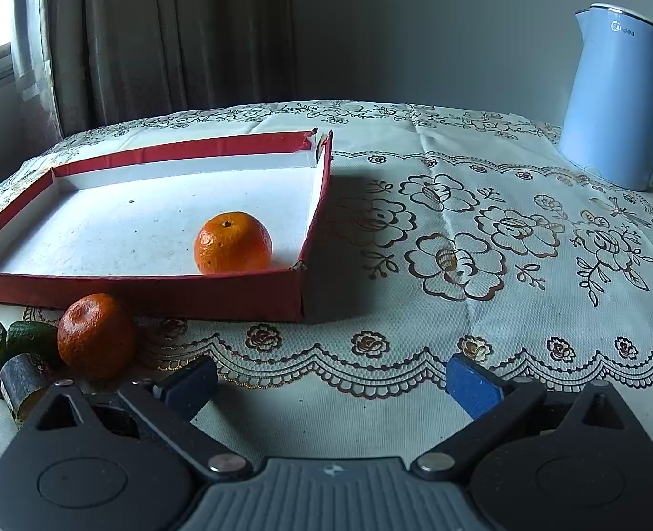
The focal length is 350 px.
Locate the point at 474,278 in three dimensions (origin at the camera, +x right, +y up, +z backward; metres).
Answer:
(0.088, -0.008, -0.200)

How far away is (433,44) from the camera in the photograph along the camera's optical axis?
2.964 feet

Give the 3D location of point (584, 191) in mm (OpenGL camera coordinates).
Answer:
(279, 82, -306)

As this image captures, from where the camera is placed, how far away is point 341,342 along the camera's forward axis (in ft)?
0.55

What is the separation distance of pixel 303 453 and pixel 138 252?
7.20 inches

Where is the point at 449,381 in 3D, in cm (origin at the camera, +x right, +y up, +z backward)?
(4.8, -4.5, -12.9)

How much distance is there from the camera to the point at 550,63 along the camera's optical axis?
751 mm

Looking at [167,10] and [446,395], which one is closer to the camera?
[446,395]

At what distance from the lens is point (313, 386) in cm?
15.0

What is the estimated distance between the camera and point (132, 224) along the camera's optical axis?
0.26 m

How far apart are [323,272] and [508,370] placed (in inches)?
4.59

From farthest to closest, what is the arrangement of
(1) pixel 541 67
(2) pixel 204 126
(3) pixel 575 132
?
(1) pixel 541 67 > (2) pixel 204 126 > (3) pixel 575 132

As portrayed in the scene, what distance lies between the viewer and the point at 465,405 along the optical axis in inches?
4.28

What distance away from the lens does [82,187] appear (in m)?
0.32

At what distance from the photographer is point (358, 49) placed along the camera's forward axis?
40.27 inches

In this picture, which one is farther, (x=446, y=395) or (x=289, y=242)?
(x=289, y=242)

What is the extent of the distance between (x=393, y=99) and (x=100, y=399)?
1184 millimetres

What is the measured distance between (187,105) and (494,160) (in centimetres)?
82.3

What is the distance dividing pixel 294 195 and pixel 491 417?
23.7cm

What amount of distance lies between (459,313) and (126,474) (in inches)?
6.63

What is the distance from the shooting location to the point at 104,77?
592 mm

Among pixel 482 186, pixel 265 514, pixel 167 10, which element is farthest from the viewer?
pixel 167 10

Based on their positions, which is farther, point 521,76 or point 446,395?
point 521,76
